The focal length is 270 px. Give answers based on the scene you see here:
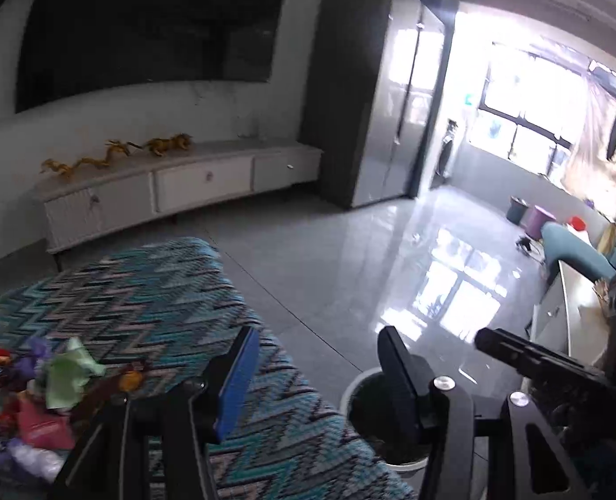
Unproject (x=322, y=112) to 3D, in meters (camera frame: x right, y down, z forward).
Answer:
(0.097, -0.995, 1.790)

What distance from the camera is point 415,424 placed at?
6.3 cm

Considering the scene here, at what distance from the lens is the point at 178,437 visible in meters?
0.051

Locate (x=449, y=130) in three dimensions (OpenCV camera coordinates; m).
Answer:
(1.576, -1.364, 2.554)

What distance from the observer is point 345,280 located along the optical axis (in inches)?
48.32

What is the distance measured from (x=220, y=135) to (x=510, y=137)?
345.5 centimetres

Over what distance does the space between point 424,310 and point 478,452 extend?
68.2 cm

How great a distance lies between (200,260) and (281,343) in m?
0.537

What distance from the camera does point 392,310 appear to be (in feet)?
3.586

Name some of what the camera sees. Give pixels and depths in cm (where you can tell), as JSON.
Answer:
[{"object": "white counter", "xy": [579, 281]}, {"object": "dark TV", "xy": [146, 24]}, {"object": "round white bin", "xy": [383, 417], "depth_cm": 56.0}, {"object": "zigzag-cloth table", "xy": [154, 298], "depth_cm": 34.6}, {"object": "long white TV cabinet", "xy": [177, 192], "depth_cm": 127.3}]

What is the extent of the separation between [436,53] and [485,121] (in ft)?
5.692

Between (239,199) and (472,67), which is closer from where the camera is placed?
(239,199)

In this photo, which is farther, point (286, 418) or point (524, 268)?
point (524, 268)

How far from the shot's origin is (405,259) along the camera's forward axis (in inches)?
57.87

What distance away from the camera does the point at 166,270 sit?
1.317 feet

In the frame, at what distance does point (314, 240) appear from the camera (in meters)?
1.484

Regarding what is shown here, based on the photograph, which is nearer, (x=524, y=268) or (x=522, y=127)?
(x=524, y=268)

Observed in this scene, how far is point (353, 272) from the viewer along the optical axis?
1.291 metres
